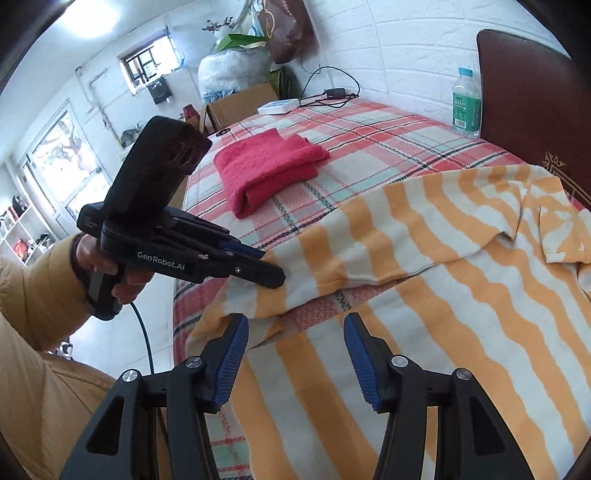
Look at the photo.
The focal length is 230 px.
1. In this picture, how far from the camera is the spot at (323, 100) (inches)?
26.2 inches
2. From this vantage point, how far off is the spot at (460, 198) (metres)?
0.191 metres
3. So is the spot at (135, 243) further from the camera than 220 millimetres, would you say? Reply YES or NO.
NO
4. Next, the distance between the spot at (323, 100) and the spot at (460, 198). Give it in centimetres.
69.1 centimetres
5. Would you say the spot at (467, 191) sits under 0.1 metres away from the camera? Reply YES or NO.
NO
